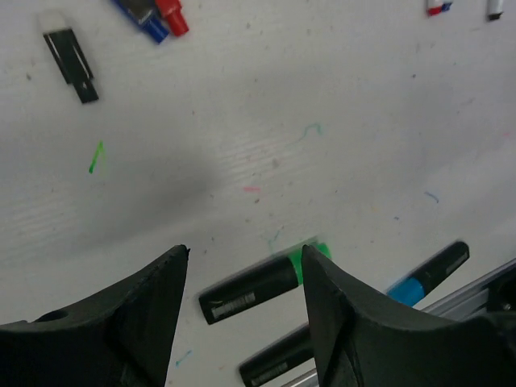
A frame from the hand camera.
The green cap located at (294, 257) sits 4in from the gripper's fingertips.
For the fingertips to be even with the blue cap located at (153, 26), the arm must advance 4in.
In this image, the blue cap located at (153, 26) sits on the gripper's left.
